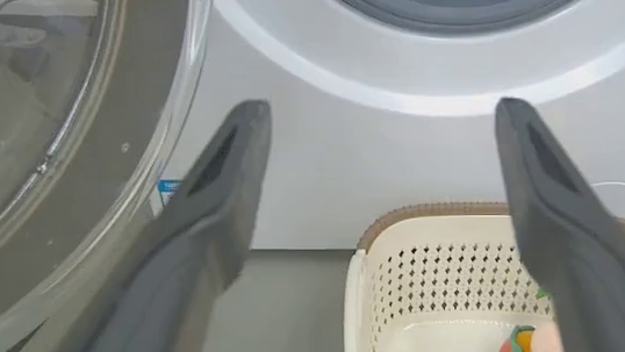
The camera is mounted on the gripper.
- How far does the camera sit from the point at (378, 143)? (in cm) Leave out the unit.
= 56.5
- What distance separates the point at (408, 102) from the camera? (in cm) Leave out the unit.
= 53.8
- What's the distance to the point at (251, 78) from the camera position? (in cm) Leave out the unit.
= 52.1
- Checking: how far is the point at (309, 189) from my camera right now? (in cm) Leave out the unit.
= 61.7
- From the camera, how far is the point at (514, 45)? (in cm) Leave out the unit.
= 49.5
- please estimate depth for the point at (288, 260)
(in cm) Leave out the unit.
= 71.7
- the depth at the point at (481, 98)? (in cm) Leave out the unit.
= 53.2
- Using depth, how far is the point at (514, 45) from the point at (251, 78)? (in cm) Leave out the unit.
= 24.3
